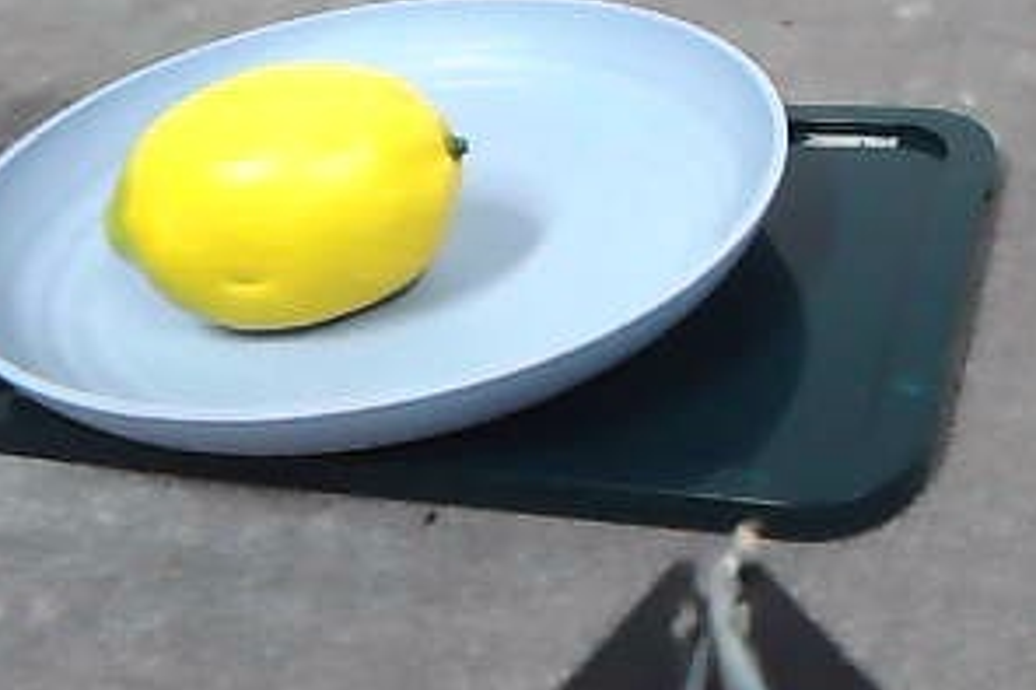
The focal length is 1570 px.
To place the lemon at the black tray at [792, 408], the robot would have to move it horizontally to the right in the image.
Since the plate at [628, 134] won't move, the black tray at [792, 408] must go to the left in the image to meet it.
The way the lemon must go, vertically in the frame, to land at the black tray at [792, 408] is down.
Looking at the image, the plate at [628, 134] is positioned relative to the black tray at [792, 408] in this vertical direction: up.
